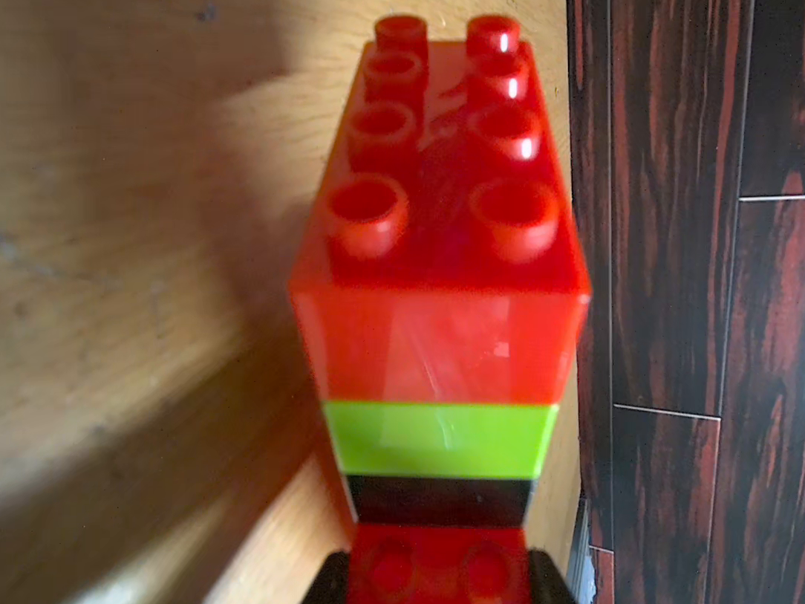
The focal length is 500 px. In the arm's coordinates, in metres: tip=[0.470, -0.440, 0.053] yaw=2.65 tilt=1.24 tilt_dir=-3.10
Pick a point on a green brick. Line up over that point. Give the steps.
Green brick: at (392, 438)
Where the gripper would land: (426, 571)
Offset right in the image ≈ -0.021 m
Offset up in the image ≈ 0.028 m
Image right, in the arm's axes = (cos(yaw), sin(yaw)) = (cos(2.65), sin(2.65)) = (-0.882, 0.472)
Image up, in the arm's axes = (-sin(yaw), cos(yaw)) = (-0.472, -0.882)
Move = offset right · image right + offset up · image up = -0.021 · (-0.882, 0.472) + 0.028 · (-0.472, -0.882) = (0.005, -0.035) m
Goal = tip + move = (0.470, -0.440) + (0.005, -0.035) = (0.475, -0.475) m
Distance to move = √(0.005² + (-0.035)²) = 0.035 m
Lined up before the move (within 0.02 m)? 0.035 ≥ 0.02, so no
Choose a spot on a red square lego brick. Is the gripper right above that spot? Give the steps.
Red square lego brick: at (442, 274)
Where the gripper would land: (426, 571)
Offset right in the image ≈ -0.036 m (measured in the arm's xy plane; from this camera angle, the point appears right of the landing spot)
Offset up in the image ≈ 0.050 m
Image right, in the arm's axes = (cos(yaw), sin(yaw)) = (cos(2.65), sin(2.65)) = (-0.882, 0.472)
Image up, in the arm's axes = (-sin(yaw), cos(yaw)) = (-0.472, -0.882)
Move = offset right · image right + offset up · image up = -0.036 · (-0.882, 0.472) + 0.050 · (-0.472, -0.882) = (0.008, -0.061) m
Goal = tip + move = (0.470, -0.440) + (0.008, -0.061) = (0.478, -0.501) m
Distance to move = √(0.008² + (-0.061)²) = 0.062 m
Lined up (within 0.02 m)? 0.062 ≥ 0.02, so no
